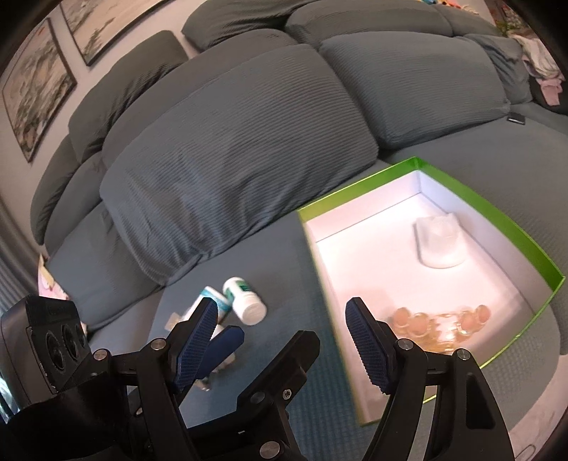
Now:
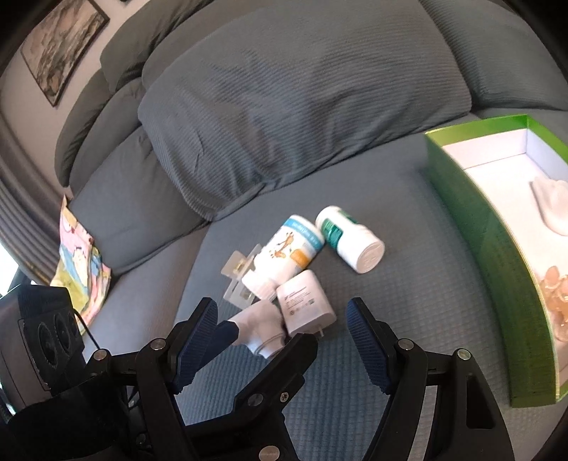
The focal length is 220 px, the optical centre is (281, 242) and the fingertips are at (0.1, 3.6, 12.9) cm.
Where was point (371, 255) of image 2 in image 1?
[253, 313]
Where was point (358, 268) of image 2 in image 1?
[246, 322]
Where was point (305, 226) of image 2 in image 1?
[213, 294]
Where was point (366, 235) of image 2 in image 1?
[248, 299]
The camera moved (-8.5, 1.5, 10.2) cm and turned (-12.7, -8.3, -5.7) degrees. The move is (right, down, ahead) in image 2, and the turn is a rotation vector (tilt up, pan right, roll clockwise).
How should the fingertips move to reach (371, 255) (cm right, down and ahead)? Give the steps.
Same point in image 1: (253, 313)
Lens distortion: too large to triangulate
Depth by eye ≈ 19.4 cm
Right of the camera ≈ 8.4 cm
Down from the camera ≈ 1.2 cm
From the fingertips = (right, down, depth) - fingertips = (8.4, 1.2, 19.4) - (0.1, 3.6, 12.9) = (8.3, -2.4, 6.5) cm
Is that point where the fingertips would close? no
